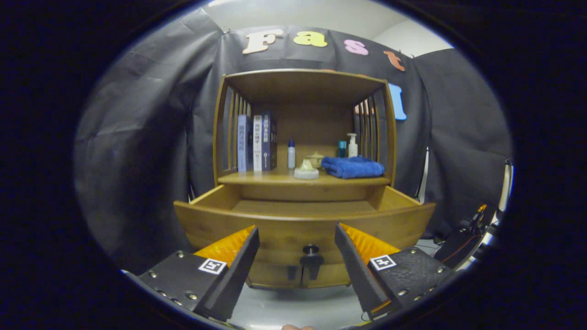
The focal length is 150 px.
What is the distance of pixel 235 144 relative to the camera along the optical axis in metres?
0.539

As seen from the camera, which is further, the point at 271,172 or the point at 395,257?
the point at 271,172

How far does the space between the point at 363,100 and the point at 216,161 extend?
2.159 feet

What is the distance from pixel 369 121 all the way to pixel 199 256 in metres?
0.654

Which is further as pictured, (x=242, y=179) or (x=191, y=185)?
(x=191, y=185)

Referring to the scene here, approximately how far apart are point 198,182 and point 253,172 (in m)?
0.388

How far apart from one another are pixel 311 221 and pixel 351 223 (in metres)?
0.055

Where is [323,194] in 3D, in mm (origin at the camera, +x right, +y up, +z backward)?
(95, -93, -511)

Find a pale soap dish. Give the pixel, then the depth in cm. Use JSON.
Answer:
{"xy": [306, 170], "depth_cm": 44.1}

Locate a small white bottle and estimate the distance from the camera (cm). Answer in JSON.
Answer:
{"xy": [291, 155], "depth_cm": 63.9}

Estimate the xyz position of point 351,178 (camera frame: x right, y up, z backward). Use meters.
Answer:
(0.165, -0.027, -0.435)

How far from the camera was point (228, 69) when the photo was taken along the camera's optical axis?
0.642m

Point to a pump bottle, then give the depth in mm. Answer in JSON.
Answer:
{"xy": [352, 145], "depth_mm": 641}

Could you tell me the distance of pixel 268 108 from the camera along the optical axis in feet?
2.321

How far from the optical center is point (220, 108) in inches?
14.72

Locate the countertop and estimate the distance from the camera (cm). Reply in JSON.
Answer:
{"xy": [275, 179], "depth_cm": 43.1}

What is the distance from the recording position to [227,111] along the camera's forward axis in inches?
24.86

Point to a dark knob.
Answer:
(311, 250)

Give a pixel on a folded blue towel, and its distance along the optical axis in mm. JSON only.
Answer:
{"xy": [352, 167], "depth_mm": 427}

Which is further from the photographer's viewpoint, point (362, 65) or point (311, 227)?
point (362, 65)

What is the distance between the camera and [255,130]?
1.851ft

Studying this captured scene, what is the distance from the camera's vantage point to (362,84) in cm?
41.2

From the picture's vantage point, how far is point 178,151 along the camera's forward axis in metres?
0.570
